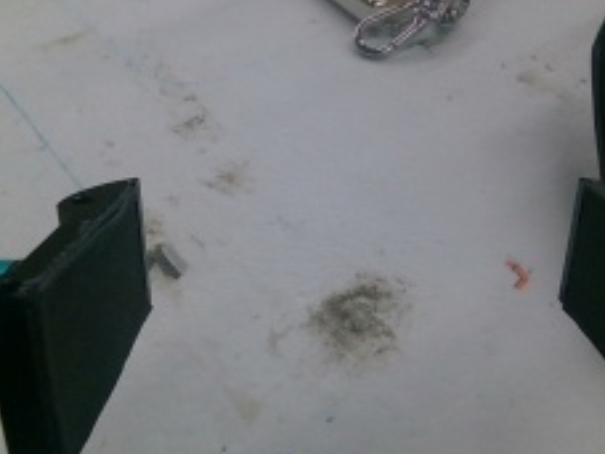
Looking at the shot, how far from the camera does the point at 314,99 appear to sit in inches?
9.75

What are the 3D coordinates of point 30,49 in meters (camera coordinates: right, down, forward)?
(-0.134, -0.088, 0.280)

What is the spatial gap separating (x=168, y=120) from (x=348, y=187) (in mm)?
84

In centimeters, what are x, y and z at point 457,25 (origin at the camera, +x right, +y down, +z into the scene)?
(7.9, -10.3, 28.7)

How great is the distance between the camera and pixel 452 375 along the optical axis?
16.2 centimetres

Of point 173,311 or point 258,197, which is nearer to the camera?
point 173,311

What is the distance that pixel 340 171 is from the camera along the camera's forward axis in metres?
0.218

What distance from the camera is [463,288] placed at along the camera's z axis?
0.182m

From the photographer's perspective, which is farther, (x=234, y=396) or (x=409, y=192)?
(x=409, y=192)

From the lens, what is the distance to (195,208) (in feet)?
0.676

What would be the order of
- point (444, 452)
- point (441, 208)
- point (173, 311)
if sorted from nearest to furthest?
point (444, 452)
point (173, 311)
point (441, 208)

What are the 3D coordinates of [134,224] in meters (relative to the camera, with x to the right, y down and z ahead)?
(-0.028, -0.001, 0.096)

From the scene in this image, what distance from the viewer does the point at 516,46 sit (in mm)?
274

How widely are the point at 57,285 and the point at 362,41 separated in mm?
227

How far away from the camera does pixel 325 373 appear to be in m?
0.163

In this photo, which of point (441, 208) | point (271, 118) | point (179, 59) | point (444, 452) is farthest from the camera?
point (179, 59)

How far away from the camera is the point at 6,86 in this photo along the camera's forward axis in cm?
25.8

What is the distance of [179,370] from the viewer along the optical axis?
16.4 cm

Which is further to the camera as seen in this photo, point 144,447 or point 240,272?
point 240,272

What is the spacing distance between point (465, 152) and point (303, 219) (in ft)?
0.236

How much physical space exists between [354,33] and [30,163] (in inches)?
6.11

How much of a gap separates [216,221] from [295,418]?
7.6cm

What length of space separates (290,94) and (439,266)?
107 mm
